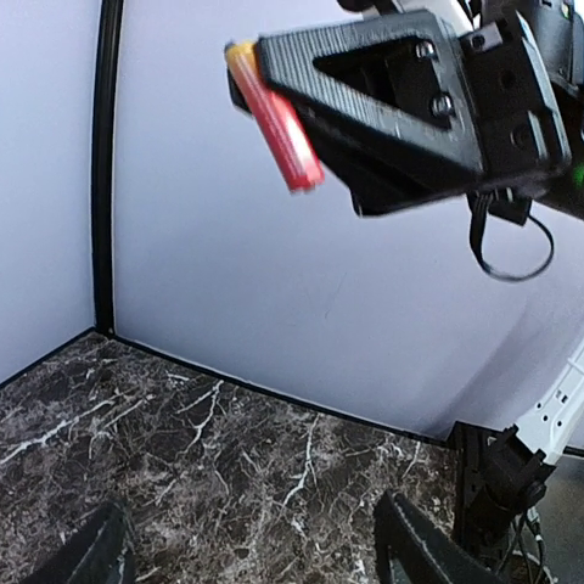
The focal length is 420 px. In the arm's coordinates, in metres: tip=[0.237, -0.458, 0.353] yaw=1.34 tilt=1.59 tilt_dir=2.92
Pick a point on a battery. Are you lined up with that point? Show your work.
Battery: pixel (278, 117)
Spot straight below the gripper: below the image
Gap right in the image ≈ -0.003 m
Gap up in the image ≈ 0.045 m
Image right, in the arm's axes = (cos(yaw), sin(yaw)) = (cos(1.34), sin(1.34)) = (0.229, 0.973)
Image up, in the arm's axes = (-sin(yaw), cos(yaw)) = (-0.973, 0.229)
Move = gap right * image right + gap up * image up = -0.003 * (0.229, 0.973) + 0.045 * (-0.973, 0.229) = (-0.044, 0.007) m
New position = tip + move = (0.237, -0.458) + (-0.044, 0.007) = (0.193, -0.451) m
Length of the move = sqrt((-0.044)^2 + 0.007^2) = 0.045 m
Lined up (within 0.02 m)? 0.045 >= 0.02, so no
